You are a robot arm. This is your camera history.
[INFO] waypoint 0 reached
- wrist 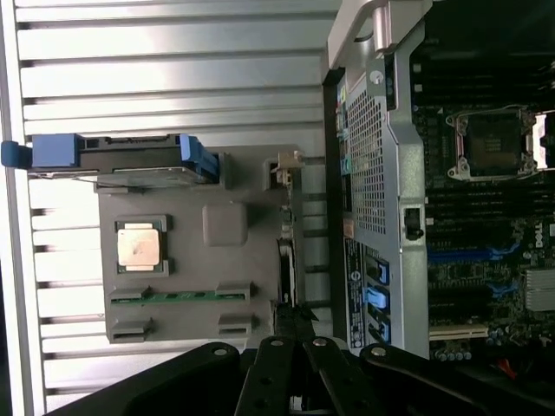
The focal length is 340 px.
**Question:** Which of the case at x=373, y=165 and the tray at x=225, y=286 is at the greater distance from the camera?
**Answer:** tray

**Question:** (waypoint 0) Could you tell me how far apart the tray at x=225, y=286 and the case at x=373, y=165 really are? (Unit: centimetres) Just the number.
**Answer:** 19.8

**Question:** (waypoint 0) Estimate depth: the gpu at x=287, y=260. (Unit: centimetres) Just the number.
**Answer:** 29.7

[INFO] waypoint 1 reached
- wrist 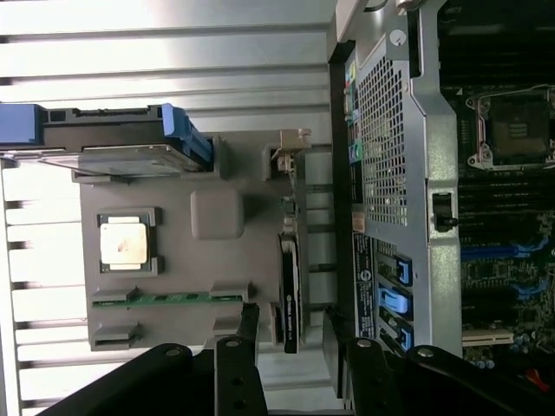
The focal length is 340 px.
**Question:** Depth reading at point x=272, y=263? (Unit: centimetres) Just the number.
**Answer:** 33.4

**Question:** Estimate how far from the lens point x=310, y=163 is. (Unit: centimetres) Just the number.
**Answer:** 34.0

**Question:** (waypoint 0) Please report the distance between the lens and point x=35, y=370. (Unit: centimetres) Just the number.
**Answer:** 36.9

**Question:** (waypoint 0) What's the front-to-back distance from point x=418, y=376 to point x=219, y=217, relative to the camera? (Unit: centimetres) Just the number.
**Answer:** 14.1

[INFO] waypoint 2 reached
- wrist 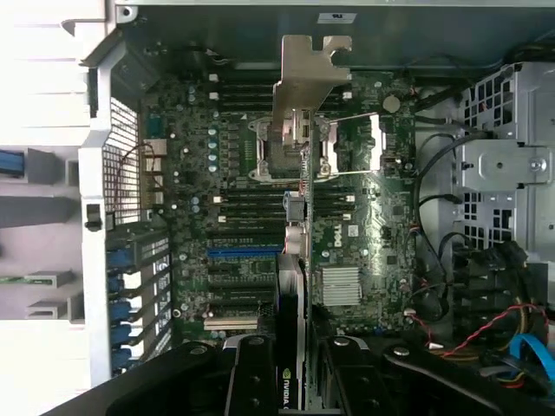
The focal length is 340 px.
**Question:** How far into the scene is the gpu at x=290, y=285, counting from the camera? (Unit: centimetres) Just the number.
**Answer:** 14.0

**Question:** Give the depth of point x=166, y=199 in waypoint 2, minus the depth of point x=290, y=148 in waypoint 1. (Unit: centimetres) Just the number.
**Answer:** 17.2

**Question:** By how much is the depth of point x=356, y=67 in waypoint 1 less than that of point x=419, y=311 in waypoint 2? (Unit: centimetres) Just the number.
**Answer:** 12.0

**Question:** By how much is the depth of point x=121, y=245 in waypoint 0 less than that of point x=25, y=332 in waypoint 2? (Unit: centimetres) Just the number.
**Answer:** 5.7

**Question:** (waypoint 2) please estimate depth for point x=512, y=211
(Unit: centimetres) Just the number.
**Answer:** 32.9

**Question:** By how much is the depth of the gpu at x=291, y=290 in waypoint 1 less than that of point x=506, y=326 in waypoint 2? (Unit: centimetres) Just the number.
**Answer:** 6.5

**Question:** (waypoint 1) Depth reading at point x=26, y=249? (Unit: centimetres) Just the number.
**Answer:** 33.2

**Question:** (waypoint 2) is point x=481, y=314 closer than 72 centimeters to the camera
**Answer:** Yes.

